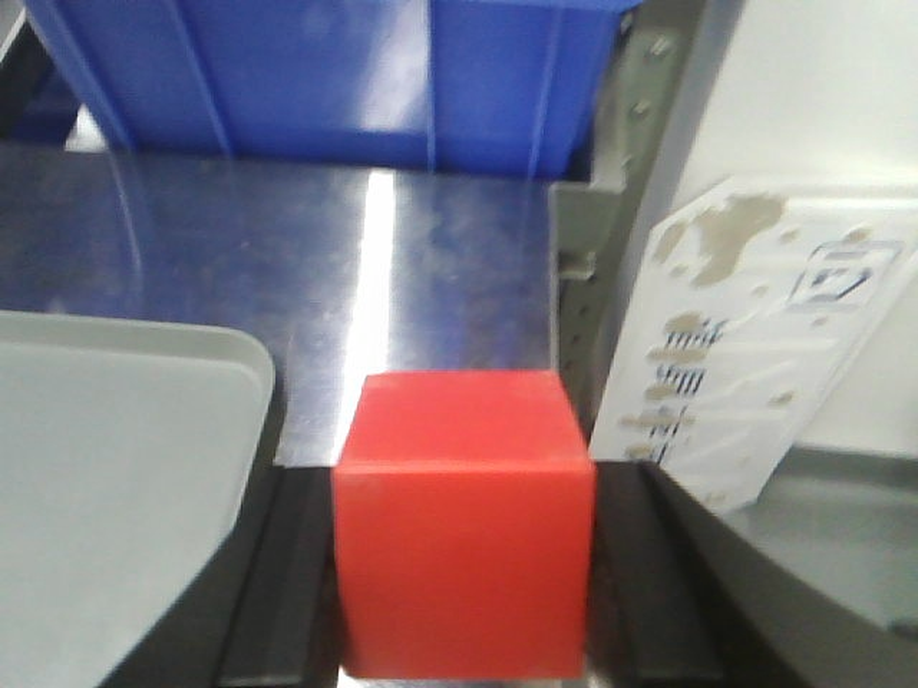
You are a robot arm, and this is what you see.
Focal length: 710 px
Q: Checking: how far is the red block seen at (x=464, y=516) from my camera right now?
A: 0.091 m
